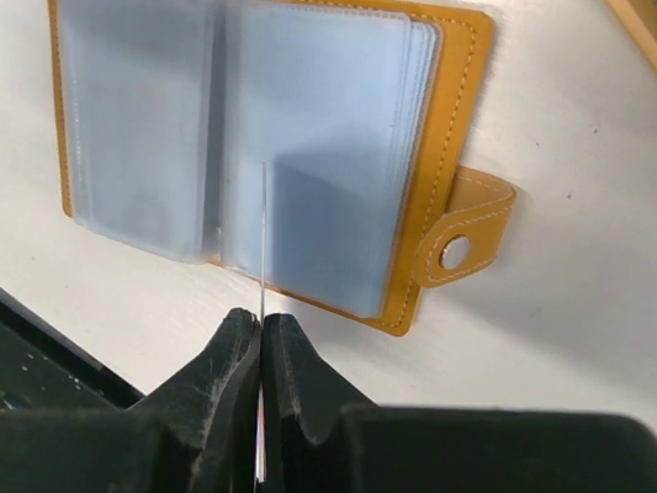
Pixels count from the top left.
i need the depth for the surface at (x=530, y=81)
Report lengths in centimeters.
Roughly 14.9 centimeters from the viewpoint.

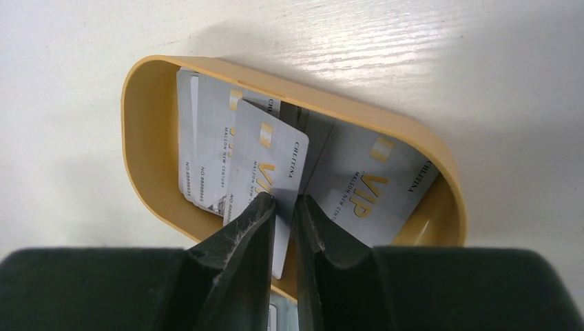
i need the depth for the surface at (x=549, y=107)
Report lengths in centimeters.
Roughly 11.9 centimeters from the viewpoint.

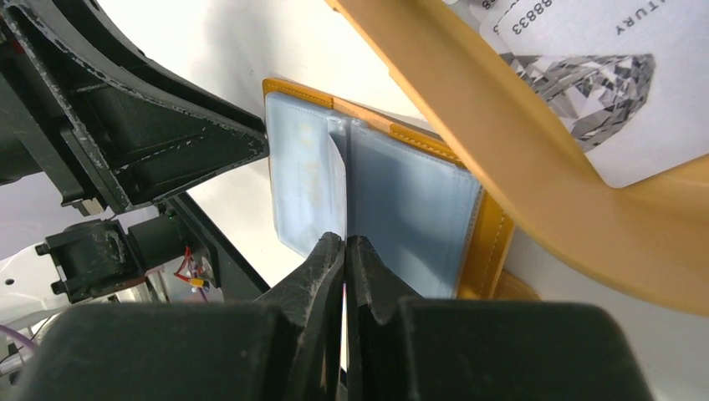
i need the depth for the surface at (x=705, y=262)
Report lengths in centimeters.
Roughly 6.8 centimeters from the viewpoint.

